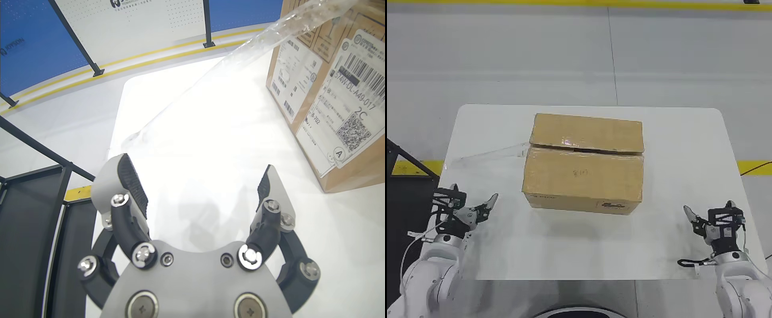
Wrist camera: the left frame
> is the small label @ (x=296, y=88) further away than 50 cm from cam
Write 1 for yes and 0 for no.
0
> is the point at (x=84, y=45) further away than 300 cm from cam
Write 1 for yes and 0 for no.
0
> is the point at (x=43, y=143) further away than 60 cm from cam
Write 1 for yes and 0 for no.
1
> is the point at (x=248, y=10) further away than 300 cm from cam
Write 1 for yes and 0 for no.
0
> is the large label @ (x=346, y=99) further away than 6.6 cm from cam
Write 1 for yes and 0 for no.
1
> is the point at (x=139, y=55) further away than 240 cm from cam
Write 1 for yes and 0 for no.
0
